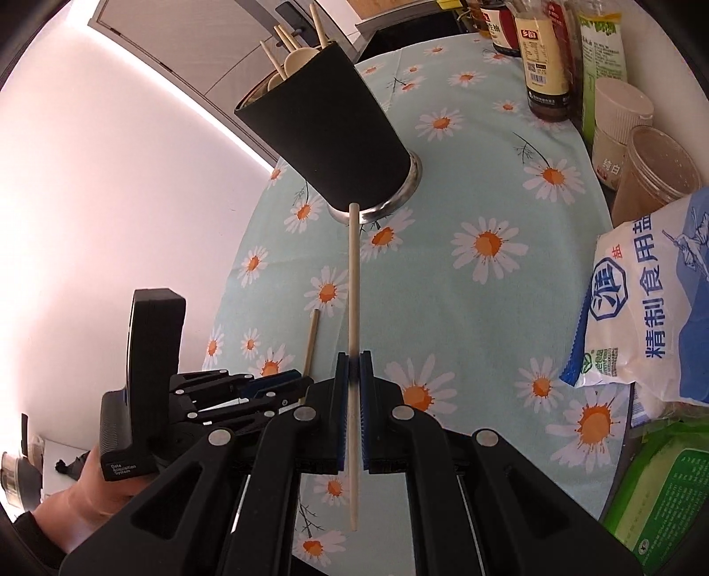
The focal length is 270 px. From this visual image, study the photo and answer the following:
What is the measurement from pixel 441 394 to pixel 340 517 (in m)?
0.137

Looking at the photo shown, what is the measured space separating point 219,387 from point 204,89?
63.42 inches

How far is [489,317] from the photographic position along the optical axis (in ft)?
0.579

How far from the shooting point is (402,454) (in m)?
0.067

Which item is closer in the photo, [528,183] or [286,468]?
[286,468]

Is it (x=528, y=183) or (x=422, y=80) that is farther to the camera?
(x=422, y=80)

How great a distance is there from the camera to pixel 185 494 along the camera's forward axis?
0.155 feet

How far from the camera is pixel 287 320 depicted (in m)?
0.281

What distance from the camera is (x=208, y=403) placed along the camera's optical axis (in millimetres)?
183

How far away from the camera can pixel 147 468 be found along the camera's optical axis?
9.6cm

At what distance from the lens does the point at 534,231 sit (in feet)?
0.576

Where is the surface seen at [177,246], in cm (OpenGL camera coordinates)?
(-92.9, 25.9, -122.7)

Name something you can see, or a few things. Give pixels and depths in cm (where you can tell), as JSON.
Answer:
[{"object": "black utensil cup", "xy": [328, 132], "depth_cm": 18.4}, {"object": "pale chopstick", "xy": [353, 310]}]

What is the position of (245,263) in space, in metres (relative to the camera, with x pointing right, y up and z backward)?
(-0.152, 0.045, -0.370)

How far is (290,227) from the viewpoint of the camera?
339mm

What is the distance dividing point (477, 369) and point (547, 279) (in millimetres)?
84

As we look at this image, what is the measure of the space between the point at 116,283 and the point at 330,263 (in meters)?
1.315
